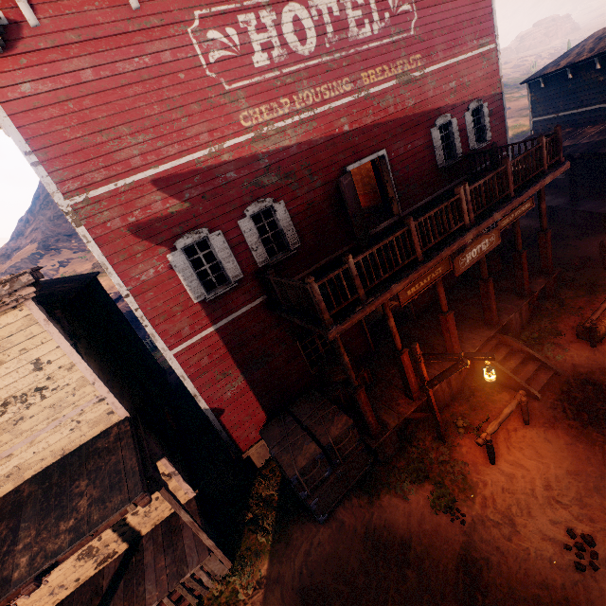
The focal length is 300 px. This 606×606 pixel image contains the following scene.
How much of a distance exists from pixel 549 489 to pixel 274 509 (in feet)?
21.9

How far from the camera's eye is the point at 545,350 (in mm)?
9547

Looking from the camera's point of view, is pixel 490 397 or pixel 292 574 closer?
pixel 292 574

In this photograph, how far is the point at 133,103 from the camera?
6.57m

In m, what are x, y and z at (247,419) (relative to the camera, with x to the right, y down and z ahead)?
(-1.70, 3.58, 9.29)

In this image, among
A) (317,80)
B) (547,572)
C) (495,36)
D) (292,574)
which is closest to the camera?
(547,572)

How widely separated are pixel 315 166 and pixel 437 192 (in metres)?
5.51

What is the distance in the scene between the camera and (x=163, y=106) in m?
6.85

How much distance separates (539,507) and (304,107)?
11.1 metres

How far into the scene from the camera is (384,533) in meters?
6.97

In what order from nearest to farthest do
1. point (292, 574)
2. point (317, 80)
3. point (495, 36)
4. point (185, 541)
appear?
point (292, 574) < point (185, 541) < point (317, 80) < point (495, 36)

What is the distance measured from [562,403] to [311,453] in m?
6.76

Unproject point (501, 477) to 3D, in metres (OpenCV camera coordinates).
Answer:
(4.62, 4.07, 7.06)

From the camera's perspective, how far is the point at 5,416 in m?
6.34

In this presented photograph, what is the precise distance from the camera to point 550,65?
1605cm

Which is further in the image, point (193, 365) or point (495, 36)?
point (495, 36)

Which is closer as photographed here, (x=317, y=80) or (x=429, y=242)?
(x=429, y=242)

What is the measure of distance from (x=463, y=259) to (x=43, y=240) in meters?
50.7

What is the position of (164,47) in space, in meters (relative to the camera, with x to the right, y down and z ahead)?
(-3.05, -5.61, 6.66)

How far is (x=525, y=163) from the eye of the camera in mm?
8805

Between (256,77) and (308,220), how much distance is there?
3.79 metres

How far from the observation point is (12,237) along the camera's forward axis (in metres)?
46.0

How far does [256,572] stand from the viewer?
23.9 feet
